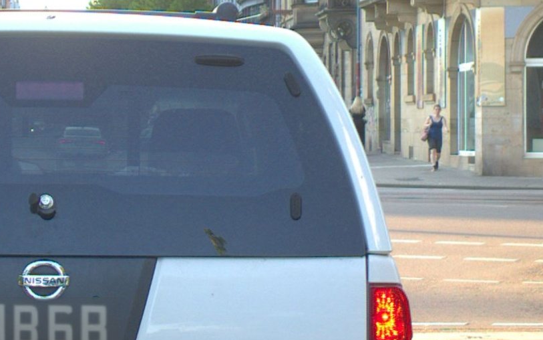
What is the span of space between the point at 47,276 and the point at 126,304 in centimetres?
31

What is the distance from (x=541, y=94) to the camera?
5179cm

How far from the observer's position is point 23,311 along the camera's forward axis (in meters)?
5.19

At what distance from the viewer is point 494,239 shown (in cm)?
2427

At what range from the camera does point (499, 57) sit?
52163mm

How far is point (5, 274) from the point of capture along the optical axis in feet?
17.1

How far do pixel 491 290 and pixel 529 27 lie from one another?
110 feet

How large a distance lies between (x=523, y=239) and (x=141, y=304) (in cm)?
1945

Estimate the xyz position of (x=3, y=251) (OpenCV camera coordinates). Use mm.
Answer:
(-614, 185, 5235)

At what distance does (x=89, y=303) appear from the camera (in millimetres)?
5173

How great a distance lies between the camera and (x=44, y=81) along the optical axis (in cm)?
536

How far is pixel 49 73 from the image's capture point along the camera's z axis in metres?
5.39

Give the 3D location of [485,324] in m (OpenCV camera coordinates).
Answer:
(1.44, 1.04, 15.54)

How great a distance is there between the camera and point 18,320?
5193 millimetres

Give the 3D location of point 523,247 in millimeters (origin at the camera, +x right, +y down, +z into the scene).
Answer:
(2558, 779, 23347)
